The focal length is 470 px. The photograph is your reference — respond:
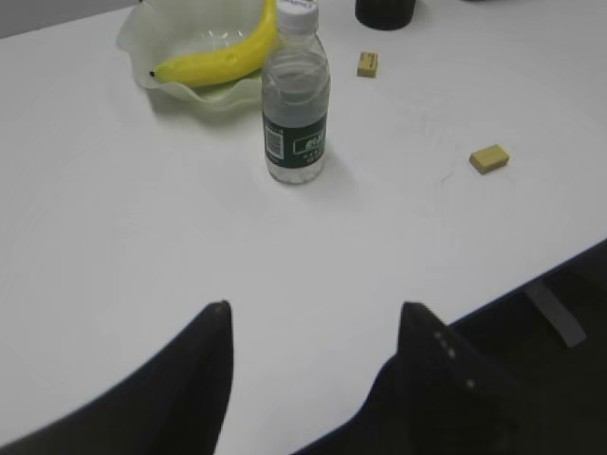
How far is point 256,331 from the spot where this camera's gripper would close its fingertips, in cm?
25.6

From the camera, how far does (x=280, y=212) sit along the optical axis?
43.6 cm

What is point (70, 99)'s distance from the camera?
52.9cm

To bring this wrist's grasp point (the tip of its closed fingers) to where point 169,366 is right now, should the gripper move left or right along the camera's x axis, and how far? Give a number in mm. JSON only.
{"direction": "left", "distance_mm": 27}

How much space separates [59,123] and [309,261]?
0.32m

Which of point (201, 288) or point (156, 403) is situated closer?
point (156, 403)

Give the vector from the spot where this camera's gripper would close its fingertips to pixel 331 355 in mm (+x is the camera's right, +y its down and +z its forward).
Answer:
(18, 75, 235)

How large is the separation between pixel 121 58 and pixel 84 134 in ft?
0.43

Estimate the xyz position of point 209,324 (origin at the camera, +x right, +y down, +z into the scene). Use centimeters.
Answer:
(-2.1, 2.5, 10.2)

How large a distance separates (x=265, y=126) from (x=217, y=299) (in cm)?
15.6

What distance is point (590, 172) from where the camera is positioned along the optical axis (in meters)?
0.47

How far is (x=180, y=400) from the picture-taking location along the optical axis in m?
0.08

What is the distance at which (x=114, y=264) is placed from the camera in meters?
0.40

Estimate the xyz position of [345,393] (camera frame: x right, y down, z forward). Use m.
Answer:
(0.030, 0.132, 0.338)

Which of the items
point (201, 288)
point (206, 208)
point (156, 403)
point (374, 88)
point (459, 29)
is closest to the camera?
point (156, 403)

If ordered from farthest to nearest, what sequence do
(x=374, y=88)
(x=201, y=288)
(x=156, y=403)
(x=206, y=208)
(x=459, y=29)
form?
(x=459, y=29)
(x=374, y=88)
(x=206, y=208)
(x=201, y=288)
(x=156, y=403)

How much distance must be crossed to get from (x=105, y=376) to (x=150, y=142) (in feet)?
0.79

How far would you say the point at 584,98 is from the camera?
53.4cm

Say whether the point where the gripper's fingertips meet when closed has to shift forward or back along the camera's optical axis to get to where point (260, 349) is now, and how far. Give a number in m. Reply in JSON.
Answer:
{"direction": "forward", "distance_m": 0.237}

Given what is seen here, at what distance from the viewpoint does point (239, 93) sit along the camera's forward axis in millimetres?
494

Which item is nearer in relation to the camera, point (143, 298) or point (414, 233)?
point (143, 298)

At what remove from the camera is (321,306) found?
0.38m

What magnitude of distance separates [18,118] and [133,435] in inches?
21.41

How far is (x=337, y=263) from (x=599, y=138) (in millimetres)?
321

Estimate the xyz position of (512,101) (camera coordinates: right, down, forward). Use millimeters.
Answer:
(236, -123, 529)

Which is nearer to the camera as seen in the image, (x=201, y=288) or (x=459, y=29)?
(x=201, y=288)

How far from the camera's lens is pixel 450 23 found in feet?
2.04
